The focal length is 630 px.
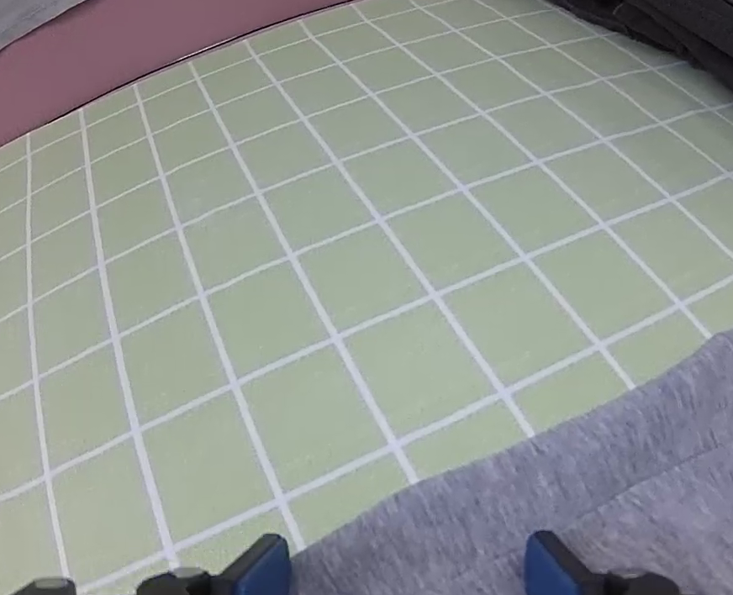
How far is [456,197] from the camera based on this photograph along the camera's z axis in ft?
0.83

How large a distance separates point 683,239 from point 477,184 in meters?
0.09

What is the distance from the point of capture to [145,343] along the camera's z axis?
22.6cm

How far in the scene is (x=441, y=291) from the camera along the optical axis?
0.22m

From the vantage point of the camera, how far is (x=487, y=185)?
0.26 m

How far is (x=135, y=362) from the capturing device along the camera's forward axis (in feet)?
0.72

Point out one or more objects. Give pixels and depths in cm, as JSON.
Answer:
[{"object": "mat", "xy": [229, 228], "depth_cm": 26.0}]

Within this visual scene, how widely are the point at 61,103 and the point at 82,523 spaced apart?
0.967 feet

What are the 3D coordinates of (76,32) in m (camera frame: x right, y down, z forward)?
(-0.188, -0.177, 0.351)

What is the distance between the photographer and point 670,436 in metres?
0.16

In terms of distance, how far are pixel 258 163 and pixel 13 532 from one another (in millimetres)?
191

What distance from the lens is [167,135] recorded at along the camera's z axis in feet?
1.05

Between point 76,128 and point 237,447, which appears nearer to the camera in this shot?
point 237,447

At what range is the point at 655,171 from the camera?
252 mm

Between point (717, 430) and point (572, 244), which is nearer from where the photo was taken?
point (717, 430)

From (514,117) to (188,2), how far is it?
0.23 m

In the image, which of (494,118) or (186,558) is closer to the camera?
(186,558)

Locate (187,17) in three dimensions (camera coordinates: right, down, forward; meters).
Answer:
(-0.119, -0.189, 0.376)
